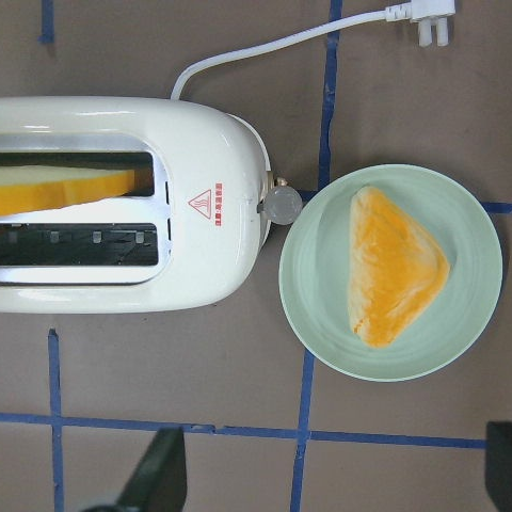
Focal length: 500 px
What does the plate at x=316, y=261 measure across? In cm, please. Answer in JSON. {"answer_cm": 19.6}
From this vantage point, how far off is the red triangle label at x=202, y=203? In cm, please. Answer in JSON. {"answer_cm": 28.9}
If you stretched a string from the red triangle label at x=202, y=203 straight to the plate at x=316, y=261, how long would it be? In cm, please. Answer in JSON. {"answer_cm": 18.2}
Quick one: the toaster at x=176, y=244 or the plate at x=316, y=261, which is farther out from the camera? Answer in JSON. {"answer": "plate"}
